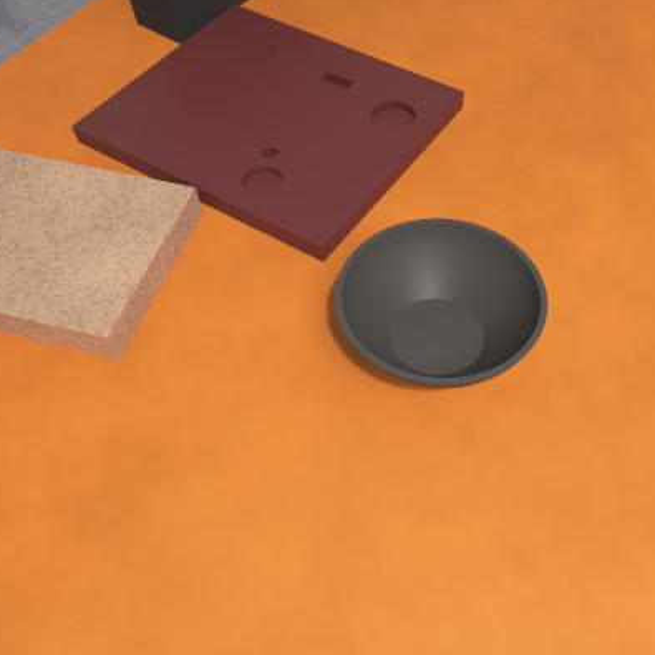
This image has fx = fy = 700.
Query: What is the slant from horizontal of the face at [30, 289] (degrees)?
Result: roughly 0°
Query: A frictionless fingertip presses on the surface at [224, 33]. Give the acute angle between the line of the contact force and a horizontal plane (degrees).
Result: roughly 90°
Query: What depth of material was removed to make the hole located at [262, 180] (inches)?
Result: roughly 0.2 in
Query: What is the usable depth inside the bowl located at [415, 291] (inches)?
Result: roughly 1.3 in
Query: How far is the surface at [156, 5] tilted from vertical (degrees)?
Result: roughly 0°
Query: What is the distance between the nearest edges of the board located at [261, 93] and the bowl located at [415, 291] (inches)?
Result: roughly 1.7 in
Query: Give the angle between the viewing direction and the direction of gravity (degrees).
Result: roughly 37°
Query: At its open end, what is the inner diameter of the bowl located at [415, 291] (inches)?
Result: roughly 3.9 in
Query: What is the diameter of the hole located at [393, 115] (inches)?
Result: roughly 1.2 in
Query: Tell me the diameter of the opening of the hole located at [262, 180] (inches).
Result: roughly 1.0 in
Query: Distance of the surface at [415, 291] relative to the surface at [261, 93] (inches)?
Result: roughly 7.9 in
